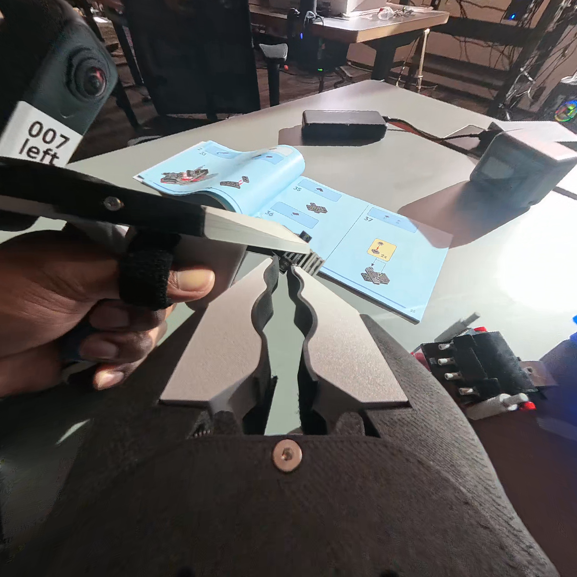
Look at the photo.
Question: Distance of the surface at (x=175, y=124) from the lens?
Answer: 40.9 inches

Question: The surface at (x=557, y=312) farther than the surface at (x=510, y=379) by?
Answer: 3.4 inches

Question: How far off is the surface at (x=251, y=59) from whoever took this picture?
Answer: 39.1 inches

Question: How far from the camera would you say the surface at (x=260, y=120) is?
Answer: 16.8 inches

Question: Check whether the distance from the camera to the surface at (x=99, y=219) exceeds 8 inches. Write 1 for yes and 0 for no.
Answer: 0

Question: Find the depth of the surface at (x=569, y=82).
Answer: 67.4 inches

Question: How far is the surface at (x=99, y=219) away from the surface at (x=569, y=82)?
Answer: 116.3 inches

